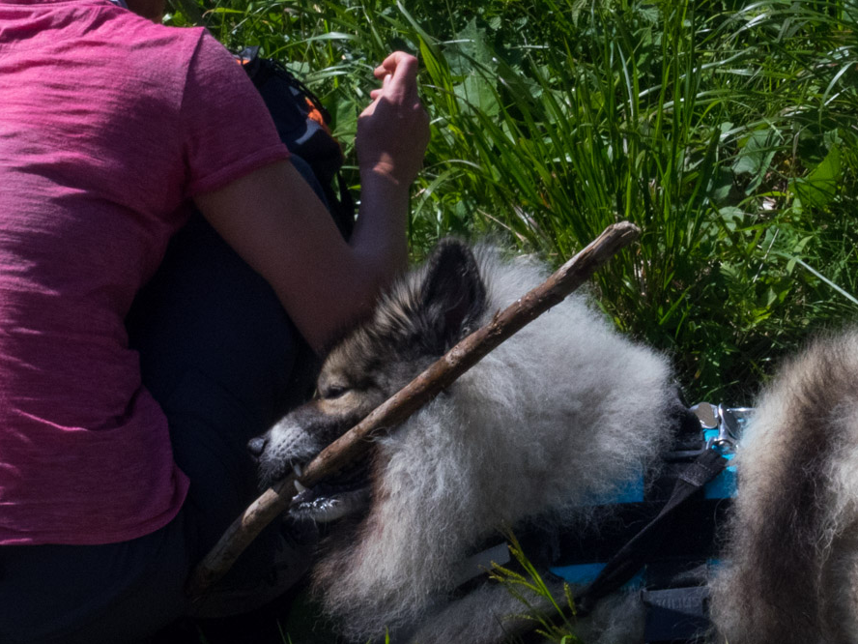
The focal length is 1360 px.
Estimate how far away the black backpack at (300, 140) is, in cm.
274.0
